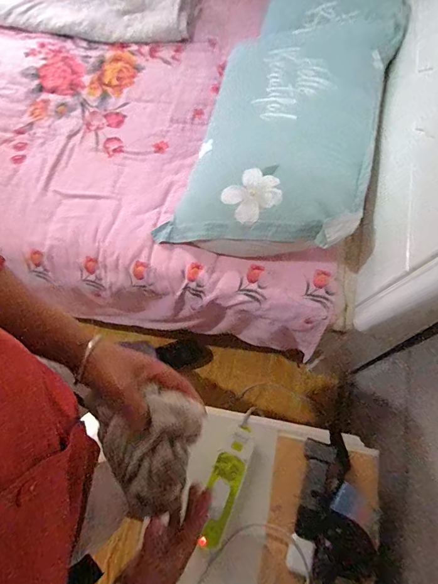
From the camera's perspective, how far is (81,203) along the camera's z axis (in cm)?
91.5

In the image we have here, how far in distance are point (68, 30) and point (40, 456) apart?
52.48 inches

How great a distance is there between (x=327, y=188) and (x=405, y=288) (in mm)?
238

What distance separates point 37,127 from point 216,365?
2.992 ft

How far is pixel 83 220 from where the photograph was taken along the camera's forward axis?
0.886 m

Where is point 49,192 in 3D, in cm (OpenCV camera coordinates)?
(-43.9, -25.8, 92.8)

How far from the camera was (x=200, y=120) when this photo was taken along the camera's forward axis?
1001 mm

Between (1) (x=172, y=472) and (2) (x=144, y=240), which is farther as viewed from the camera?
(2) (x=144, y=240)

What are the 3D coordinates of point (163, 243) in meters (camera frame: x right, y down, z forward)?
(-0.128, -0.111, 0.824)

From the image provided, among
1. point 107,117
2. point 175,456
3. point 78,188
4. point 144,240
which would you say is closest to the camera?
point 175,456

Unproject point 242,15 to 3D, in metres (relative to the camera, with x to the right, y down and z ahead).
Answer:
(0.076, -0.897, 1.159)

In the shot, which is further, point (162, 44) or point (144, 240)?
point (162, 44)

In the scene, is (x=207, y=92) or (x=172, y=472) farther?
(x=207, y=92)

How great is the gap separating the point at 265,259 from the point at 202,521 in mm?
501

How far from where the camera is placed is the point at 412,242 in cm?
58.0

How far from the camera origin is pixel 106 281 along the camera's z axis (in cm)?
85.5

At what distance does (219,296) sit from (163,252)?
0.169 m

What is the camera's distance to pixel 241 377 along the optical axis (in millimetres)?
1221

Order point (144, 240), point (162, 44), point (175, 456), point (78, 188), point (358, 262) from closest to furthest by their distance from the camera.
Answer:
point (175, 456), point (358, 262), point (144, 240), point (78, 188), point (162, 44)

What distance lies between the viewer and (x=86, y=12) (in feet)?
3.875

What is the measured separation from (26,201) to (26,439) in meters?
0.734

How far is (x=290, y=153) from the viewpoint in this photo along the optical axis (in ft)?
2.317

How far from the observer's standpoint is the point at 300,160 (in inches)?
27.59
